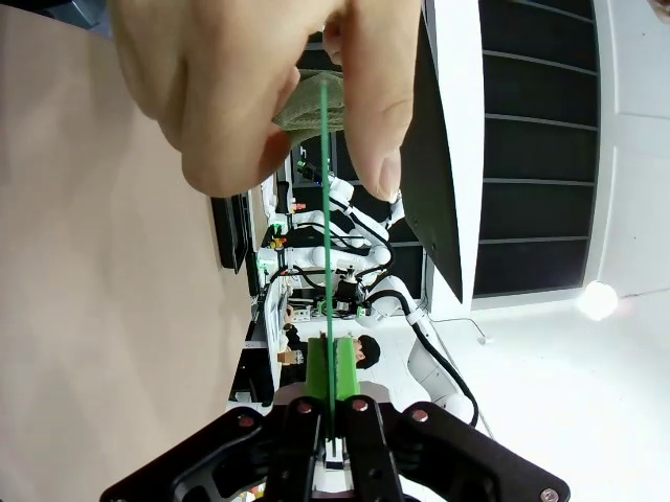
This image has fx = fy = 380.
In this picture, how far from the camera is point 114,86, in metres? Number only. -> 0.291
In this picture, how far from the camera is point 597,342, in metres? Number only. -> 4.223
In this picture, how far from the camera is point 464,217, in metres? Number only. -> 4.805
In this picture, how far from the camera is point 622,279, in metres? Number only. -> 4.421
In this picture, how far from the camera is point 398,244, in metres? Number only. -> 5.192
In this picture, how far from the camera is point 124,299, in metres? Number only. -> 0.322
